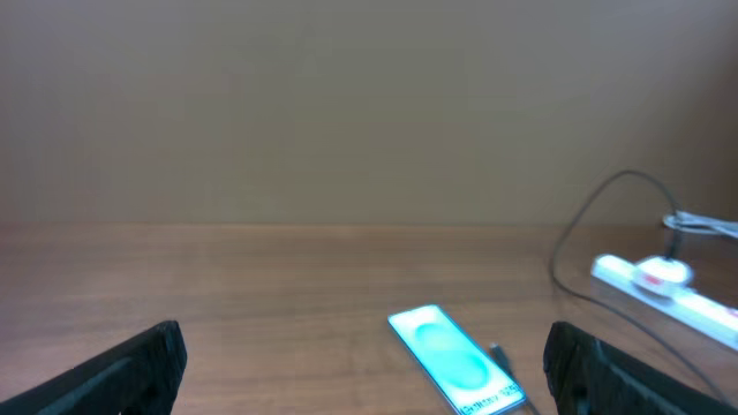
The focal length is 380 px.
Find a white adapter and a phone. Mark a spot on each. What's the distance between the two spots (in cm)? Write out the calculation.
White adapter: at (654, 280), depth ≈ 48.4 cm
Phone: at (480, 391), depth ≈ 33.8 cm
Gap across the image ≈ 28.2 cm
Depth gap = 48.4 - 33.8 = 14.6 cm
Total distance = √(gap across the image² + depth gap²) = √(28.2² + 14.6²) = 31.8 cm
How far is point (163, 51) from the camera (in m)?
0.50
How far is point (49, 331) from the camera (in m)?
0.37
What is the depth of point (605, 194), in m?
0.74
